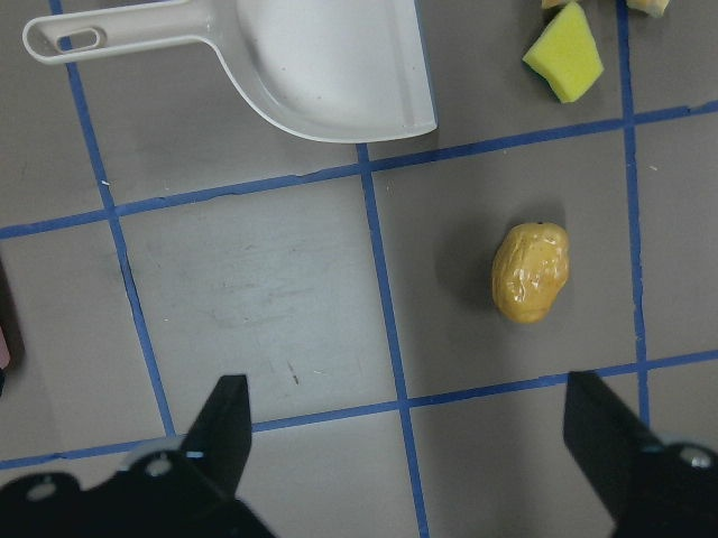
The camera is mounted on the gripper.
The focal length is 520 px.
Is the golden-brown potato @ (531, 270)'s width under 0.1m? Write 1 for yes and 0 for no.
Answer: 1
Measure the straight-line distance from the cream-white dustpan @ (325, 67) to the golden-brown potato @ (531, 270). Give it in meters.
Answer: 0.246m
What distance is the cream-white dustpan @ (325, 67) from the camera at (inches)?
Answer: 17.4in
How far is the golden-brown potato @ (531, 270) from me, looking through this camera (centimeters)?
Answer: 44.2cm
